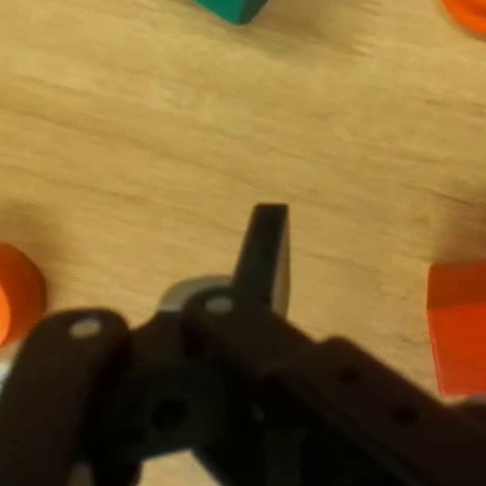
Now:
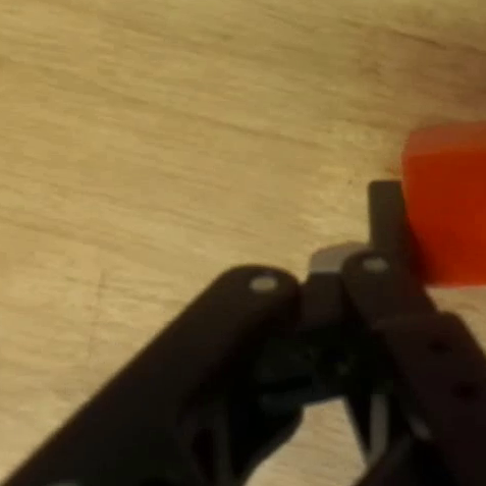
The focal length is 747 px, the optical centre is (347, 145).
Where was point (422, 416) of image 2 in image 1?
on the gripper
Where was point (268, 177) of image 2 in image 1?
[342, 292]
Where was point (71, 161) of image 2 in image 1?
[193, 274]
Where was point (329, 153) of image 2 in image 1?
[388, 276]
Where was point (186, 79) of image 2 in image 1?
hidden
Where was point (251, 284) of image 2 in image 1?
on the gripper
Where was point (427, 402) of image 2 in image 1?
on the gripper
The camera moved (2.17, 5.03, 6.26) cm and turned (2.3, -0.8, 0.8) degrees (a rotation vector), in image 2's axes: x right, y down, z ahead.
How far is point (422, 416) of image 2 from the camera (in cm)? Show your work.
In image 1: it moves with the camera, so can't triangulate
Depth ≈ 8.5 cm
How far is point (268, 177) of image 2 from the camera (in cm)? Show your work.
In image 1: (342, 292)
Lens distortion: small
With the camera's turn undone = (342, 292) rotated by (-2.3, 0.8, -0.8) degrees = (355, 323)
Disparity in y = 323 - 177 = 146 px
Pixels from centre = 323 - 145 = 178 px
Depth = (focal length * move down - pixels from centre * move ahead) / disparity = (747 * 5.03 - 178 * 6.26) / 146 = (3757.41 - 1114.28) / 146 = 2643.13 / 146 = 18.1 cm
